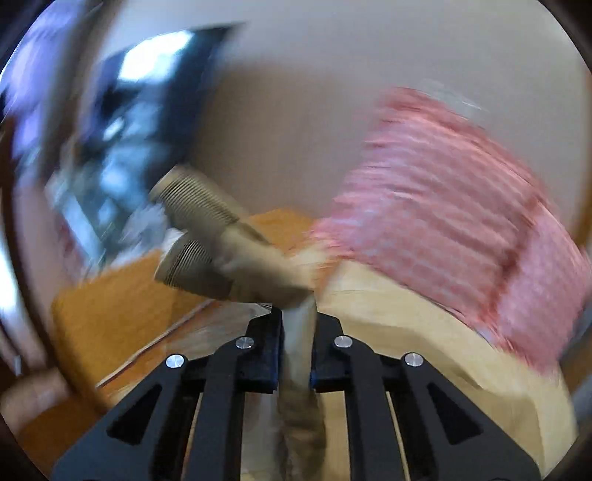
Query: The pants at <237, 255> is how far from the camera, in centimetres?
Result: ~8.9 centimetres.
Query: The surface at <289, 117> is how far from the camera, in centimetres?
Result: ~60.9 centimetres.
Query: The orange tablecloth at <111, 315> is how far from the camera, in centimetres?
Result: ~16.3 centimetres.
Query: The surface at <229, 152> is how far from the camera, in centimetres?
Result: ~71.6 centimetres.
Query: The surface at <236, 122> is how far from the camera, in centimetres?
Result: ~67.8 centimetres.
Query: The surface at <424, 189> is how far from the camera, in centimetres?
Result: ~42.9 centimetres.
